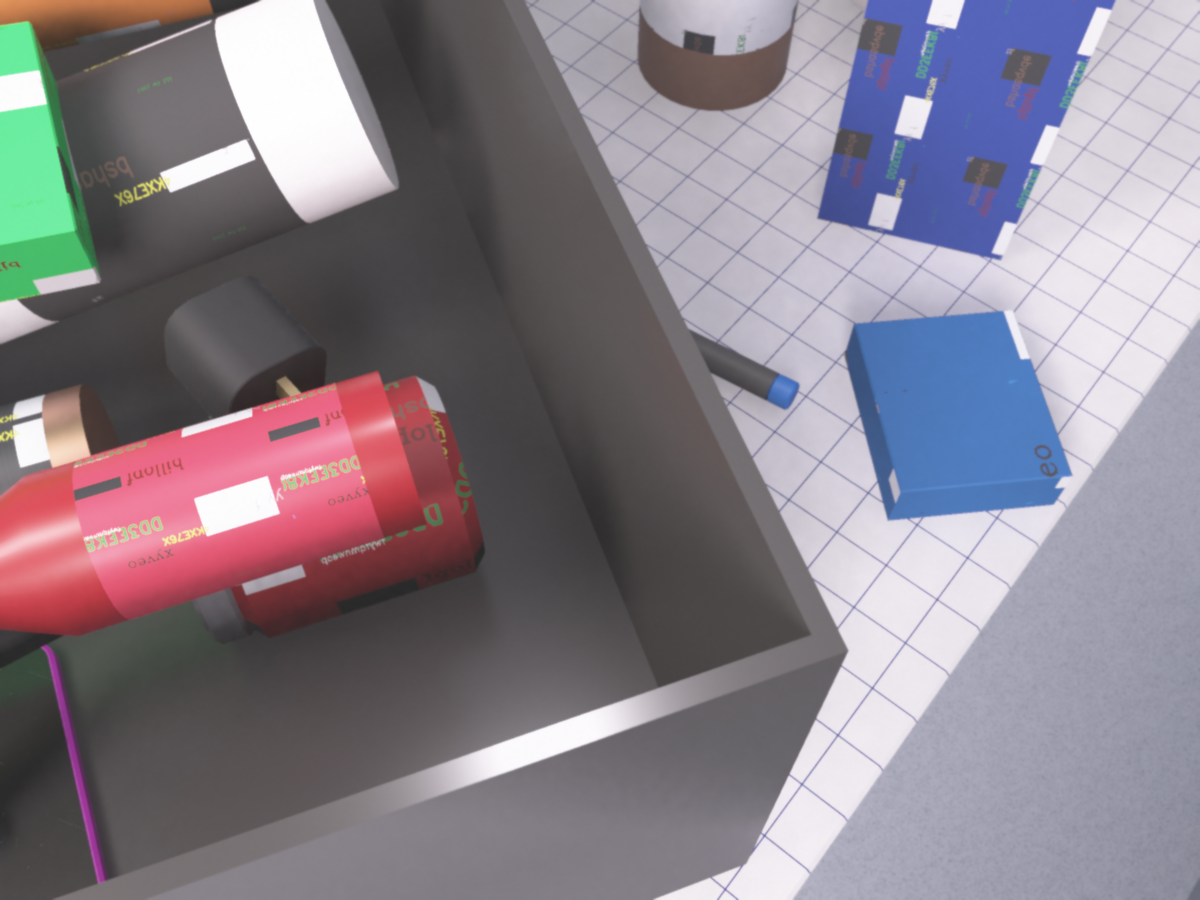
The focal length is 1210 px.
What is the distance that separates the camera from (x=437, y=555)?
1.570 ft

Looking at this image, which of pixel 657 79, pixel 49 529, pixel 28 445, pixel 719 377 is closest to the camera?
pixel 49 529

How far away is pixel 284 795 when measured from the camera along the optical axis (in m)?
0.484

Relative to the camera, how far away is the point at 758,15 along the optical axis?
0.637 meters

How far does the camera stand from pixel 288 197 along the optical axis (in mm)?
485

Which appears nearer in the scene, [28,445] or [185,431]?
[185,431]

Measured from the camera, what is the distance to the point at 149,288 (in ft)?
2.022

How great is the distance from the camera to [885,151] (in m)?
0.595

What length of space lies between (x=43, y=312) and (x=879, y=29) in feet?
1.238

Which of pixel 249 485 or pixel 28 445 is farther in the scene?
pixel 28 445

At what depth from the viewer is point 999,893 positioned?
1.161m

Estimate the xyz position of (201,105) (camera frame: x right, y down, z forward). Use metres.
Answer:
(-0.152, -0.131, 0.463)

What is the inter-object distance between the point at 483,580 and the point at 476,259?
18.3cm

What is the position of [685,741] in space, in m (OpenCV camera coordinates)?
(0.021, 0.072, 0.301)

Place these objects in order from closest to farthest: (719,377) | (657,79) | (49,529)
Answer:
(49,529), (719,377), (657,79)

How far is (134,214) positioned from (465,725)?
242 millimetres

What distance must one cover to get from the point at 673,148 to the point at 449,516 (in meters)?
0.297

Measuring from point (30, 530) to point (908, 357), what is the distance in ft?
1.242

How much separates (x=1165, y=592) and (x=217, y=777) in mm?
1139

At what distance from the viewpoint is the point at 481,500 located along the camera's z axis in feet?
1.817

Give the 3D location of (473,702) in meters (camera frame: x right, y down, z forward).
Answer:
(-0.053, 0.105, 0.504)

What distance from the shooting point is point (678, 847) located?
0.403 meters

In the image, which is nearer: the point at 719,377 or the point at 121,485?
the point at 121,485
